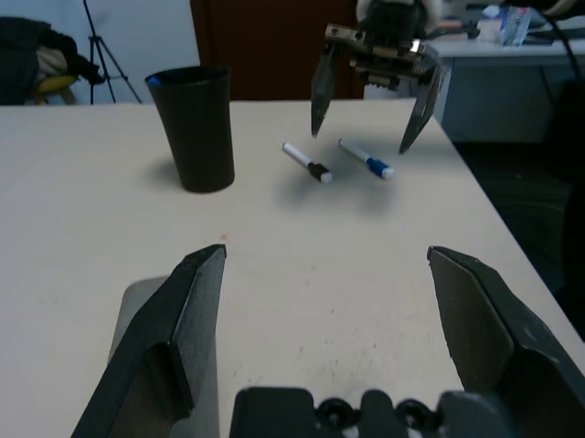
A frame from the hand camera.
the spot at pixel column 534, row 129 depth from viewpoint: 1.986 metres
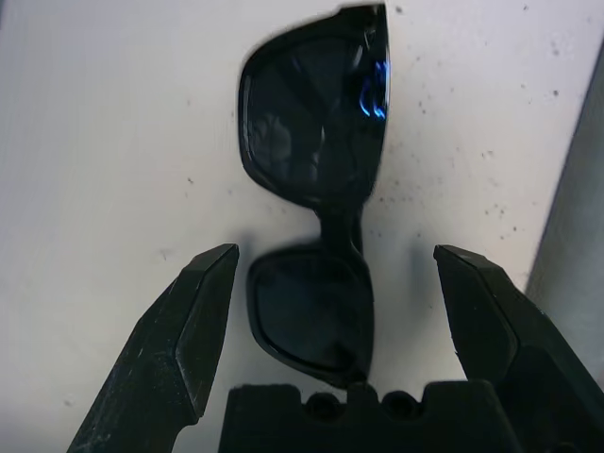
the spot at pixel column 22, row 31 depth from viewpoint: 0.119 metres
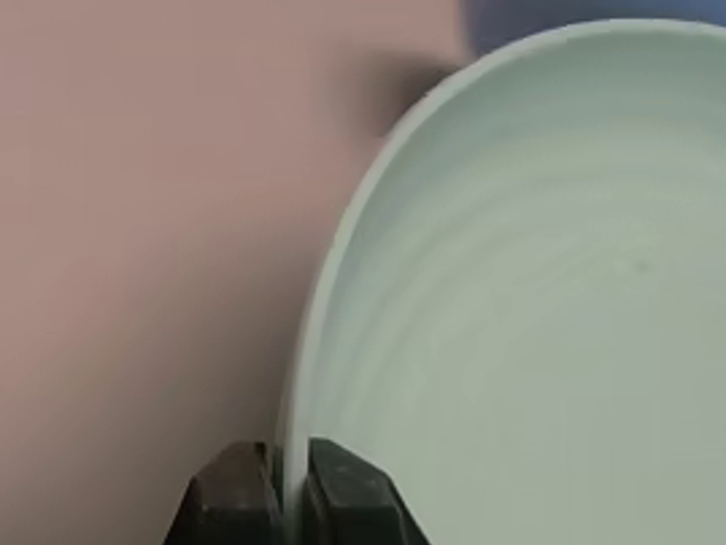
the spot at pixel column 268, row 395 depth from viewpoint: 0.274 metres
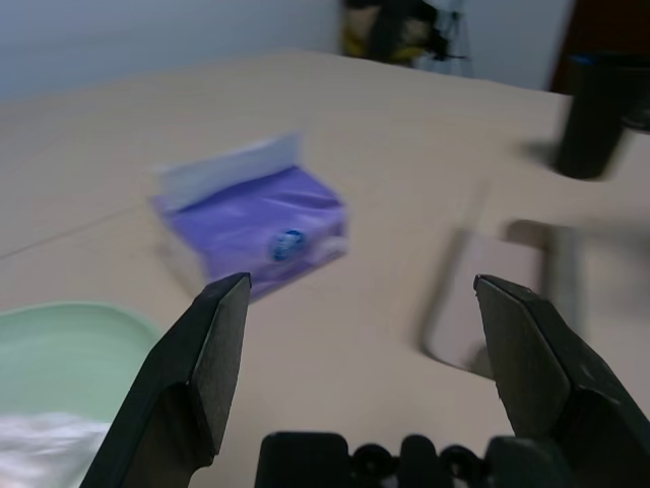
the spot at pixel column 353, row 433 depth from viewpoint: 0.205 metres
